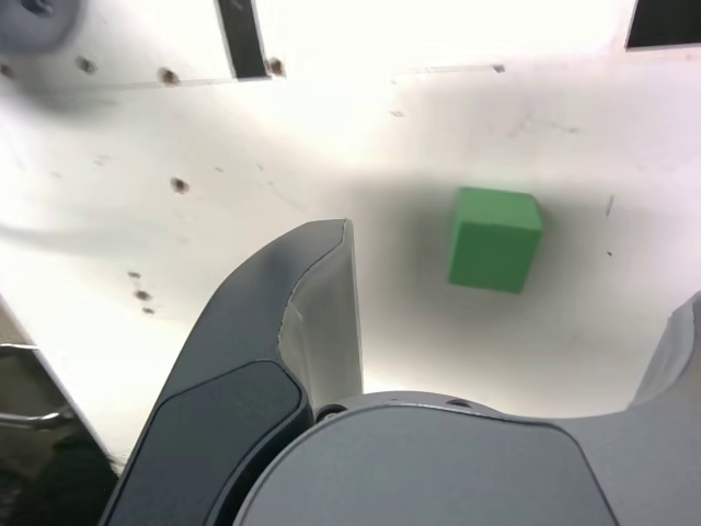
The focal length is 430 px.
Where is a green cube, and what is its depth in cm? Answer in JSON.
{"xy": [493, 237], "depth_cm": 20.8}
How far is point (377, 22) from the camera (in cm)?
20.1
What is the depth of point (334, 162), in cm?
24.5
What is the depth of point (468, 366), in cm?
31.6
